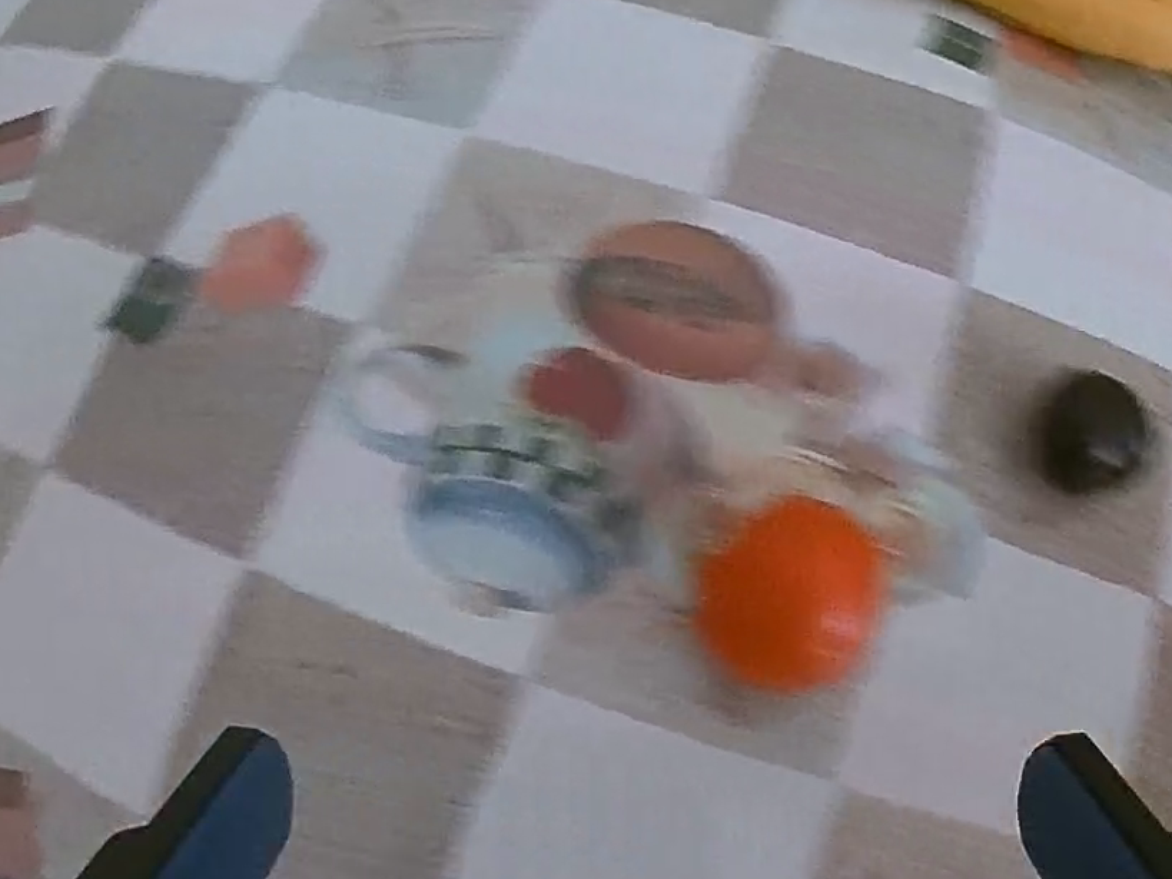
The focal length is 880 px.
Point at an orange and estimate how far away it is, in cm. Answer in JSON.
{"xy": [794, 590], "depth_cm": 15.0}
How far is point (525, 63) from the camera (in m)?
0.225
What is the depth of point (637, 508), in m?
0.187
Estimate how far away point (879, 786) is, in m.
0.168
